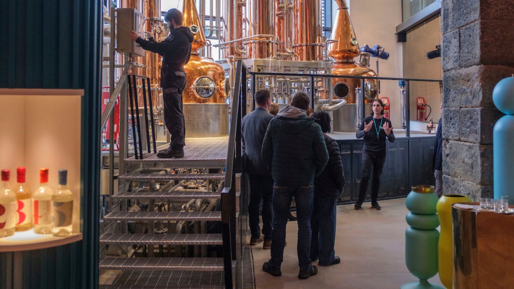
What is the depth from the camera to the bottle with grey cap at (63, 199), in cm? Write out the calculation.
Edges: (62, 169), (62, 236)
Real size across the view ≈ 29.4 cm
Size in the image = 236 - 169 = 67 px
Focal length ≈ 490 px
Depth = focal length × real size / size in the image = 490 × 29.4 / 67 = 215.0 cm
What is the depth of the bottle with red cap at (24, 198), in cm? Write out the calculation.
Edges: (24, 166), (23, 231)
Real size across the view ≈ 28.7 cm
Size in the image = √((24 - 23)² + (231 - 166)²) = 65 px
Depth = focal length × real size / size in the image = 490 × 28.7 / 65 = 216.4 cm
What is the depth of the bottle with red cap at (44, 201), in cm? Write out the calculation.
Edges: (43, 167), (41, 234)
Real size across the view ≈ 28.9 cm
Size in the image = √((43 - 41)² + (234 - 167)²) = 67 px
Depth = focal length × real size / size in the image = 490 × 28.9 / 67 = 211.4 cm
